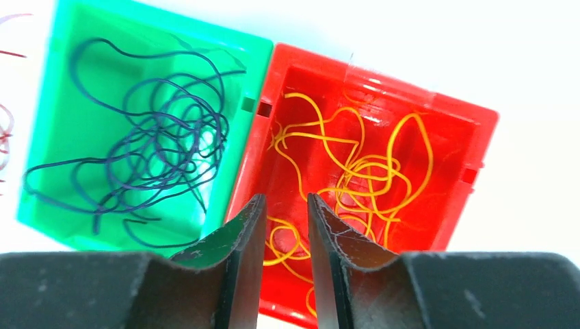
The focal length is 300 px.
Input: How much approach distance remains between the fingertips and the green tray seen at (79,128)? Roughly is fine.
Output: Around 5 centimeters.
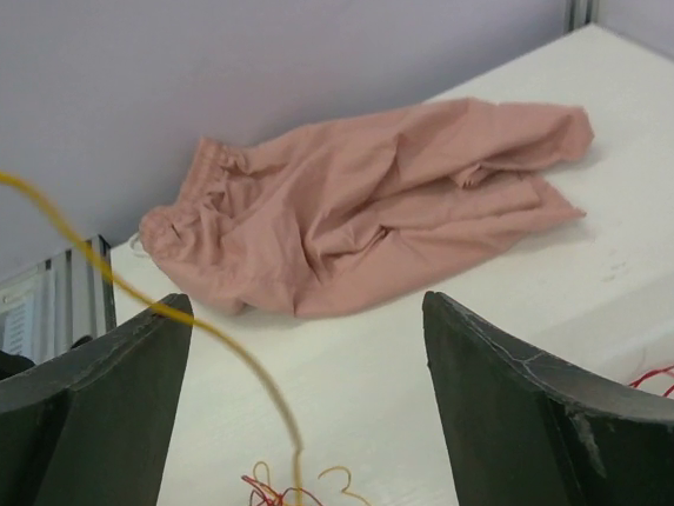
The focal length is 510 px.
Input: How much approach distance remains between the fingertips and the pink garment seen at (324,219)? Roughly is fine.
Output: Around 26 centimeters.
